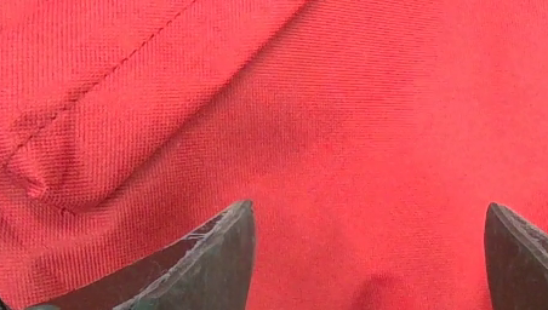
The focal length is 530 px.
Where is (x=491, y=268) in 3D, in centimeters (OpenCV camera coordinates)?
(5.7, 3.0, 12.9)

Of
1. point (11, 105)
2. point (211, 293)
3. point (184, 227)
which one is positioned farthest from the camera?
point (184, 227)

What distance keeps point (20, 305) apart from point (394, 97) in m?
0.149

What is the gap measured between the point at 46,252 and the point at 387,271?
11.7 centimetres

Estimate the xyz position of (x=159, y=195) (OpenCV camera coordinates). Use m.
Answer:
(-0.038, 0.014, 0.188)

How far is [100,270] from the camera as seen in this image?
0.184m

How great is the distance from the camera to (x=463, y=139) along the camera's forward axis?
210mm

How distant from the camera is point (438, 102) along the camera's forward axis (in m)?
0.211

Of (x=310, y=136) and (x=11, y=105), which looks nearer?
(x=11, y=105)

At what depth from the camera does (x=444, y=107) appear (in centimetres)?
21.1

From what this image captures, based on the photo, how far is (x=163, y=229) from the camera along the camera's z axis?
18.9cm

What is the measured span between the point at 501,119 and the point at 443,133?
0.027 m

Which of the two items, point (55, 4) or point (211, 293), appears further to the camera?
point (55, 4)

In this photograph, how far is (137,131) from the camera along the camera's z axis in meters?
0.177

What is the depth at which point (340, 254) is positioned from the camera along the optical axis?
0.654 feet

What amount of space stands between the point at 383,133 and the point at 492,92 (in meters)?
0.052

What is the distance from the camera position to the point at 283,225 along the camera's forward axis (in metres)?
0.197

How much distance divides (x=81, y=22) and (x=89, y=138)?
1.51 inches

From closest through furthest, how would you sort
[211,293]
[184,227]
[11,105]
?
1. [211,293]
2. [11,105]
3. [184,227]

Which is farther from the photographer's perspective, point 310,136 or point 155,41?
point 310,136

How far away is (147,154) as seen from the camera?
181 millimetres

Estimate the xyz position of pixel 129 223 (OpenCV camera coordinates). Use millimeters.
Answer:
(-47, 23, 185)
